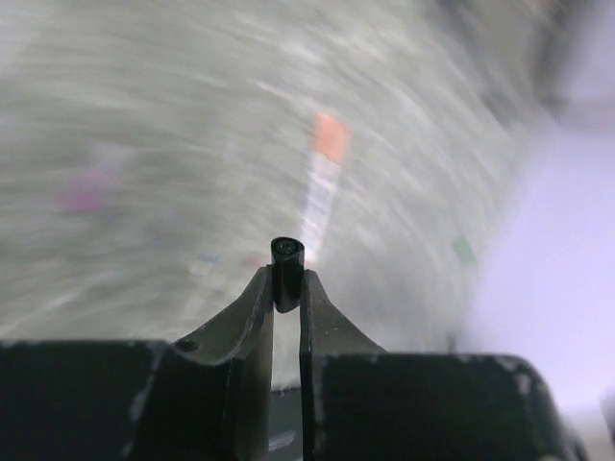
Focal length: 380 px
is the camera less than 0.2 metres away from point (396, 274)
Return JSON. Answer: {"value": false}
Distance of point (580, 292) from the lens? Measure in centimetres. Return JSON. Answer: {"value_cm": 63.9}
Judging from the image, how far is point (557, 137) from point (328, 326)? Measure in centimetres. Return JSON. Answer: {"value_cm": 79.0}
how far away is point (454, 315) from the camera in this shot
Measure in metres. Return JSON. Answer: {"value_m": 0.680}
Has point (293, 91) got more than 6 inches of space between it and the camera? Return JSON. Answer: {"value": true}
